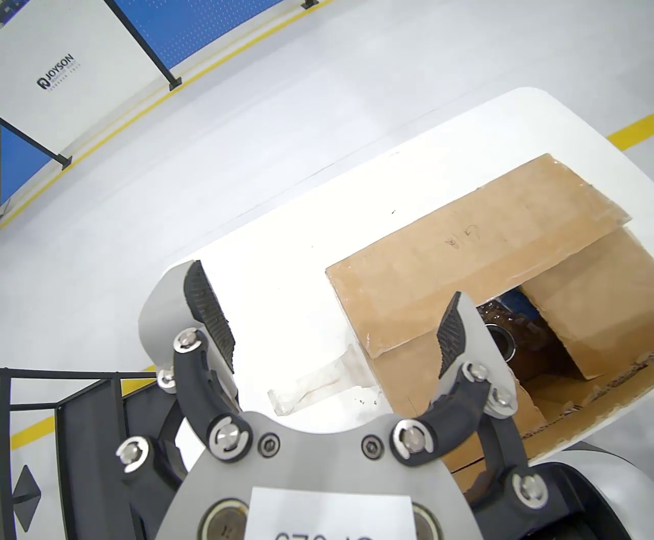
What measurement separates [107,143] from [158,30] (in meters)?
1.11

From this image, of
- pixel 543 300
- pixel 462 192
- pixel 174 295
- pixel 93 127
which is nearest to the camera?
pixel 174 295

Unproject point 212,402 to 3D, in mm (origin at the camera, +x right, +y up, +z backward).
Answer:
(-30, -35, -67)

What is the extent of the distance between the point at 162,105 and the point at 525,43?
2.82 meters

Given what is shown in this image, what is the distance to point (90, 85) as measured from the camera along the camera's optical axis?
6.252 ft

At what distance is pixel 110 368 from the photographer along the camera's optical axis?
4.295 feet

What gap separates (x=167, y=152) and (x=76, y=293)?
1.23 metres

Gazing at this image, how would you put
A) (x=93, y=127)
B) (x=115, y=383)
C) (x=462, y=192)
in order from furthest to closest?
(x=93, y=127) → (x=115, y=383) → (x=462, y=192)

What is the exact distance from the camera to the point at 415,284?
0.877ft

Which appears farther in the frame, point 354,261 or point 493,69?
point 493,69

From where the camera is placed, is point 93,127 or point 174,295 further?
point 93,127

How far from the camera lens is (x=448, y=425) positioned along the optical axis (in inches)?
2.55

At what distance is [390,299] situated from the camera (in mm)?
268

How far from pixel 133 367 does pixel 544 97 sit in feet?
6.23

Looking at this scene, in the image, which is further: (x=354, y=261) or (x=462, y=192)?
(x=462, y=192)

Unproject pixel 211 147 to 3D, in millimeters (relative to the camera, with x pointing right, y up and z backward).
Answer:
(-771, 933, -1732)

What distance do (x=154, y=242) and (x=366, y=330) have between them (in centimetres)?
173.2

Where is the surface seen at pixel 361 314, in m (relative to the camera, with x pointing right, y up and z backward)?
(0.048, -0.042, -0.271)

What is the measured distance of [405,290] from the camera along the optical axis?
0.879 feet

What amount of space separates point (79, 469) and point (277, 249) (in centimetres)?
114.4

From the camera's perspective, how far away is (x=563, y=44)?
4.042ft

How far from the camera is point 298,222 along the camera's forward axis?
543 mm

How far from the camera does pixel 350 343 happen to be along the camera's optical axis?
426mm
